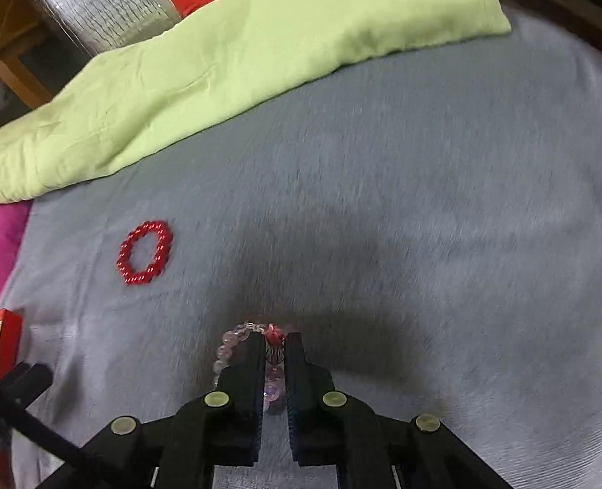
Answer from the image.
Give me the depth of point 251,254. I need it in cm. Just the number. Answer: 17.1
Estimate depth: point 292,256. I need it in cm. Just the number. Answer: 16.0
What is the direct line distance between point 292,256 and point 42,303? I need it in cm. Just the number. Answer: 32.0
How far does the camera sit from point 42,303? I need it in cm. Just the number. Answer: 25.4
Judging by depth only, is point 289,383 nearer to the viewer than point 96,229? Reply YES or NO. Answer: YES
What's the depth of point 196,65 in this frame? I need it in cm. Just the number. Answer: 27.0
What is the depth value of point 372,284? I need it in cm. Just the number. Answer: 13.6
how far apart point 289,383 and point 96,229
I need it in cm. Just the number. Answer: 29.5
